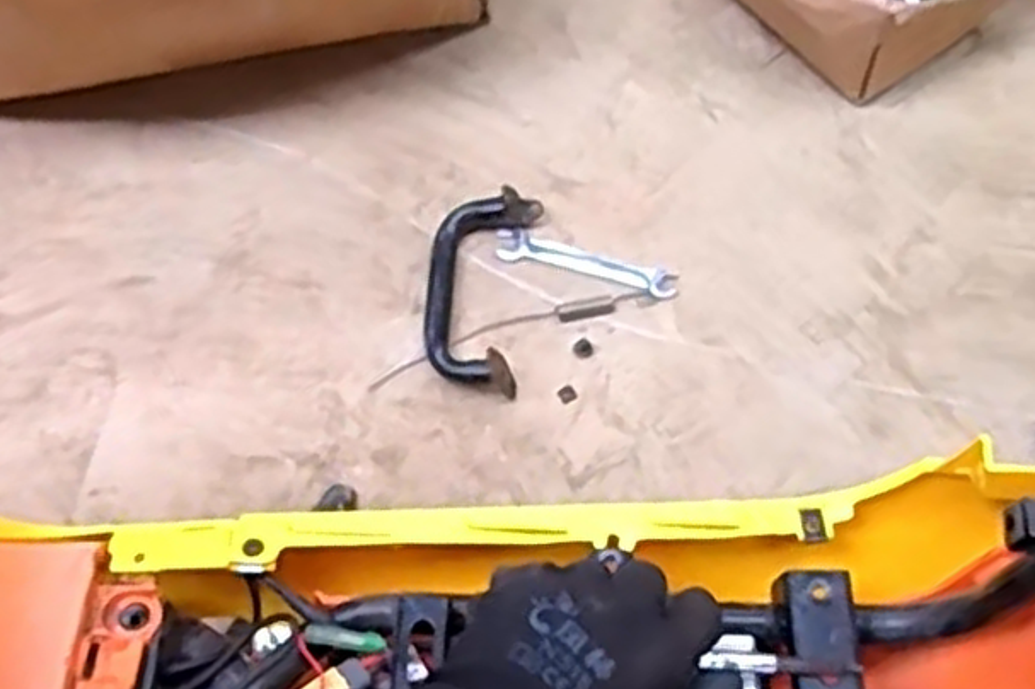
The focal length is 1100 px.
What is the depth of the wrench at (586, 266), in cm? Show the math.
Edge pixels: (499, 242), (677, 287)
Actual size parallel to the image plane ≈ 13.1 cm
Size in pixels = √((677 − 499)² + (287 − 242)²) = 184 px
Distance = focal length × actual size ÷ size in pixels = 1100 × 13.1 ÷ 184 = 78.3 cm
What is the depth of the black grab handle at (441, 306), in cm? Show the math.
Edge pixels: (504, 186), (473, 387)
Actual size parallel to the image plane ≈ 14.2 cm
Size in pixels = √((504 − 473)² + (387 − 186)²) = 203 px
Distance = focal length × actual size ÷ size in pixels = 1100 × 14.2 ÷ 203 = 76.9 cm
